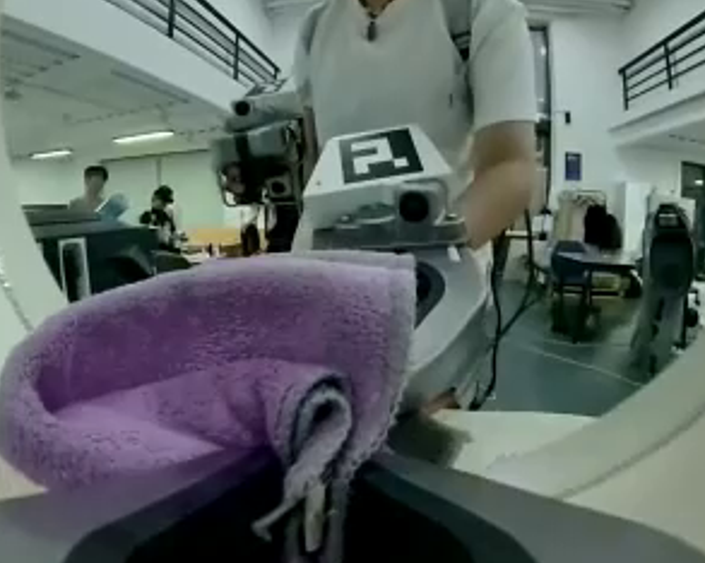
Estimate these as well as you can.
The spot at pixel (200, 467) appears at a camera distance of 3 inches.
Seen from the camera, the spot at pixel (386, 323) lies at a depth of 4 inches.
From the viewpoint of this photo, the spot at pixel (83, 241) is 26 inches away.
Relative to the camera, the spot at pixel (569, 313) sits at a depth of 148 inches.
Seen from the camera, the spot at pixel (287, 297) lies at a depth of 4 inches.
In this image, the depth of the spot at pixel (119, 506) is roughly 2 inches.
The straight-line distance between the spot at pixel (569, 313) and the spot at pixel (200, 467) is 173 inches.
